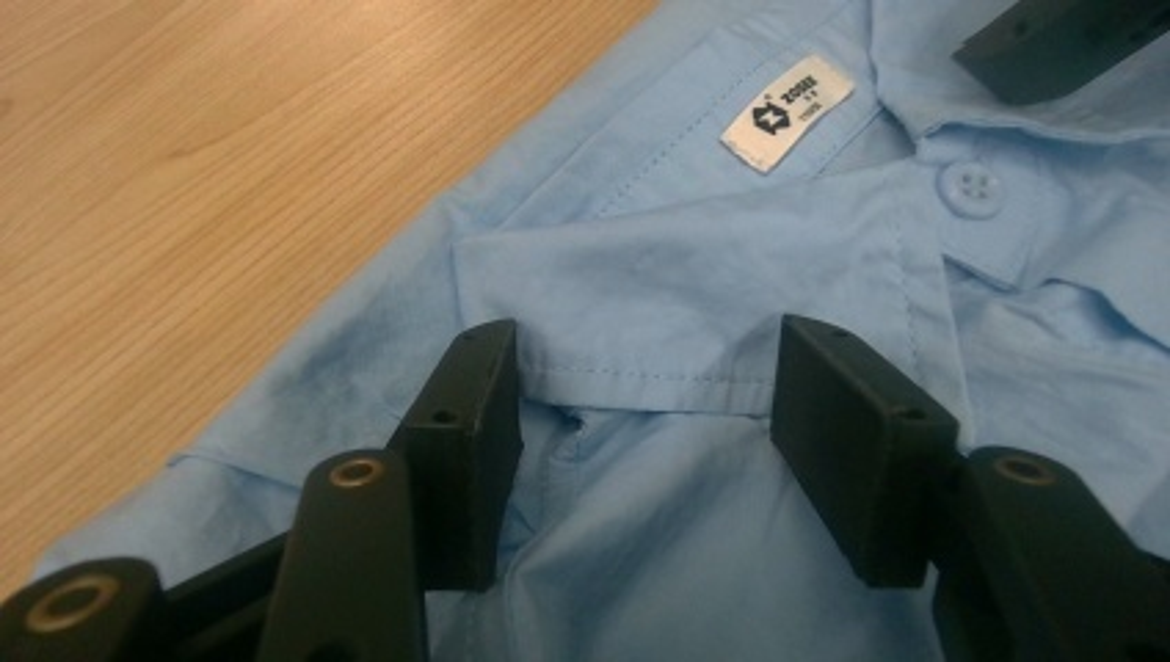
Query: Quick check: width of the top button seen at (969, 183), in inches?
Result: 0.4 in
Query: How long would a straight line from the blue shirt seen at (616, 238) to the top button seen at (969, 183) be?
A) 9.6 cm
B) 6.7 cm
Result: B)
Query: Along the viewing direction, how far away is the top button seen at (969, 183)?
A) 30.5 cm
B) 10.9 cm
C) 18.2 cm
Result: B)
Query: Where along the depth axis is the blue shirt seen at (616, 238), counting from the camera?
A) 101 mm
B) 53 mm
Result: A)
